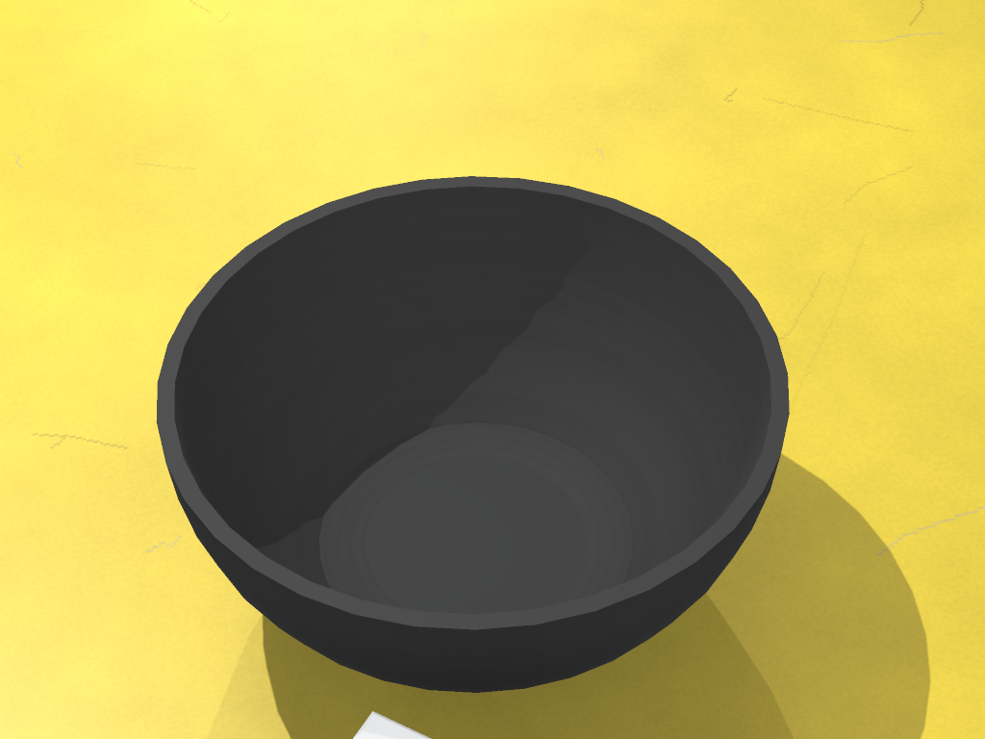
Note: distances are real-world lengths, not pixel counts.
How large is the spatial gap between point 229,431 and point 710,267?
9.2 cm

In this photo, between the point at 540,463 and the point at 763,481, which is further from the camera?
the point at 540,463

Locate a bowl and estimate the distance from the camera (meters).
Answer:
(473, 428), 0.398 meters

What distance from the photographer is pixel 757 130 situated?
471 millimetres

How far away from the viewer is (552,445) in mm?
395

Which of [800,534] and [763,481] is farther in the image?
[800,534]

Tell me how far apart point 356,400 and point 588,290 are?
5.0cm

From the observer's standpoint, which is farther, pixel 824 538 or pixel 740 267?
pixel 740 267

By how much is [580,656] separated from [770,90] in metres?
0.200

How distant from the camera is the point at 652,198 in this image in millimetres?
454

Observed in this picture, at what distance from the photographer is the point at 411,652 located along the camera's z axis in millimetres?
317

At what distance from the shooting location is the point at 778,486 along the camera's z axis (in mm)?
394

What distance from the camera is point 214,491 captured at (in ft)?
1.175

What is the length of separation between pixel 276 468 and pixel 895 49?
0.203 metres

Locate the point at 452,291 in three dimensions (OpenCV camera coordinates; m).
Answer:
(-0.008, -0.015, 0.396)

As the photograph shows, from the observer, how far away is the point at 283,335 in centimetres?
38.4

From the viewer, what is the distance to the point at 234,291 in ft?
1.212

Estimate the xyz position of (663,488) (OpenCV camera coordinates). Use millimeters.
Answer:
(32, 22, 379)
